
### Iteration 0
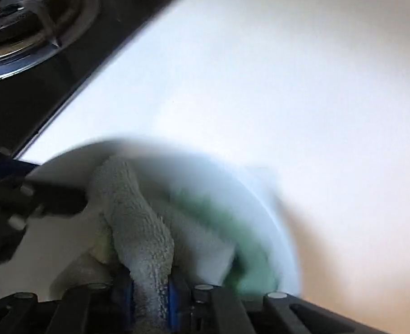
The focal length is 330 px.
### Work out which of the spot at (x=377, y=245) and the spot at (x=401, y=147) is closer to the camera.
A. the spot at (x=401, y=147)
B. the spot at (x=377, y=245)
B. the spot at (x=377, y=245)

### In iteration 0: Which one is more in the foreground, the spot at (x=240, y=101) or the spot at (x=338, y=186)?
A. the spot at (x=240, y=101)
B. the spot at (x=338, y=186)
B. the spot at (x=338, y=186)

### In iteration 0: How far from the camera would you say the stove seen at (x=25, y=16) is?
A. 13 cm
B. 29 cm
B. 29 cm


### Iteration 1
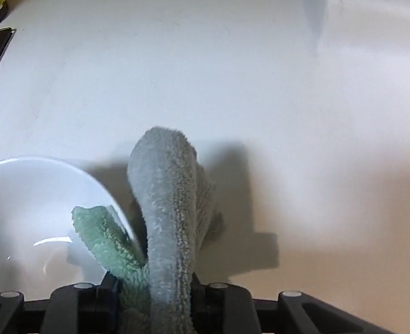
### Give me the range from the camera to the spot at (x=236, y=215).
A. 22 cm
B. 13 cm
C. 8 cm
A. 22 cm

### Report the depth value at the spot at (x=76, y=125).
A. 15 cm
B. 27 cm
B. 27 cm

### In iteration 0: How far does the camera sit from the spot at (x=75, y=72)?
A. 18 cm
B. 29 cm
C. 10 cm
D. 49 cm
B. 29 cm

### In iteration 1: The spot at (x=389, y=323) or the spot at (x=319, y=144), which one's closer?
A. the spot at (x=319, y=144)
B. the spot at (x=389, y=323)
B. the spot at (x=389, y=323)

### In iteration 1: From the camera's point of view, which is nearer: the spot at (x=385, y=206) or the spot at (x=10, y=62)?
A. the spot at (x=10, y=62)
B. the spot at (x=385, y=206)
B. the spot at (x=385, y=206)

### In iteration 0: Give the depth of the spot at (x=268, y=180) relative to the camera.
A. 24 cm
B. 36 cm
A. 24 cm

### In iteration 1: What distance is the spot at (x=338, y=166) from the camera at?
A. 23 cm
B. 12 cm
A. 23 cm

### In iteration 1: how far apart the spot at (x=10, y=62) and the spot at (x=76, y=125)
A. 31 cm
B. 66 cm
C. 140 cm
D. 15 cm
D. 15 cm

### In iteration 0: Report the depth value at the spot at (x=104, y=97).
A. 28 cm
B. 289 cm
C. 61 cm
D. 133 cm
A. 28 cm

